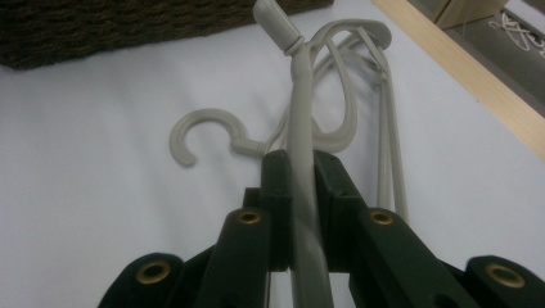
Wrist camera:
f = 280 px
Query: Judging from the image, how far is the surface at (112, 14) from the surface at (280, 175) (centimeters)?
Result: 26.8
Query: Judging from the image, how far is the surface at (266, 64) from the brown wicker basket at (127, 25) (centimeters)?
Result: 14.3
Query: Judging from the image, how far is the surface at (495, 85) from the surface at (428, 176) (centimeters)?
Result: 20.9
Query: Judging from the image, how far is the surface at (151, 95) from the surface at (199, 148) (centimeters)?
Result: 7.7
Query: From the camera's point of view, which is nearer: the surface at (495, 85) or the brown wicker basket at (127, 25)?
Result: brown wicker basket at (127, 25)
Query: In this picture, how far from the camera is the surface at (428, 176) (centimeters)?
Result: 25.3
